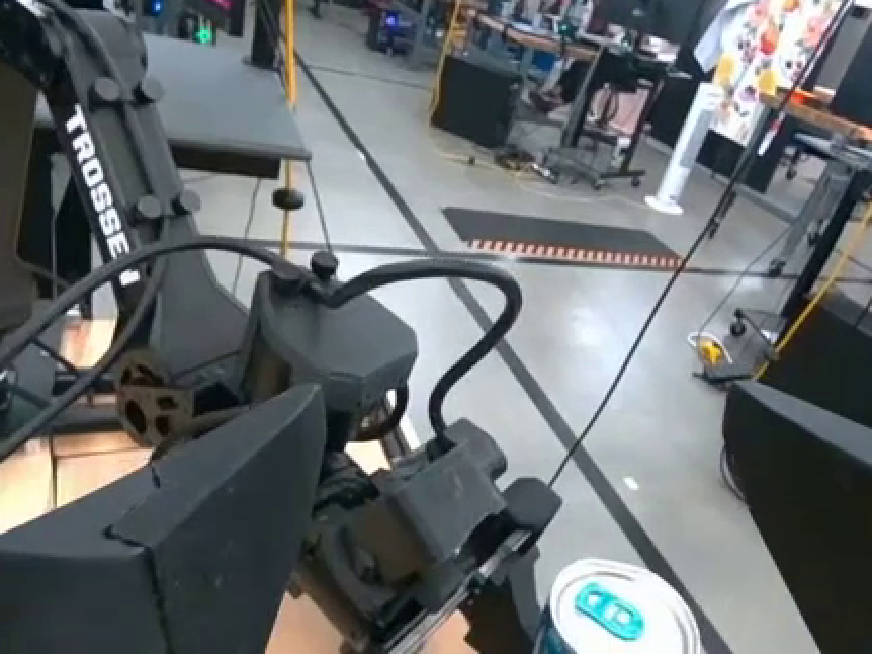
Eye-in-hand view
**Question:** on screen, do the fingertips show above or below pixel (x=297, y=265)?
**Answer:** Below.

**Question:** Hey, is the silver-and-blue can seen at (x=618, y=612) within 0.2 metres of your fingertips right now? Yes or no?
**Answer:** Yes.

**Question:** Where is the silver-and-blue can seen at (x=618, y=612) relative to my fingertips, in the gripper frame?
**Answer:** 0.041 metres right; 0.127 metres down; 0.078 metres forward.

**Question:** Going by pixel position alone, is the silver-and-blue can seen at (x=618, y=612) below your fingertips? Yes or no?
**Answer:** Yes.

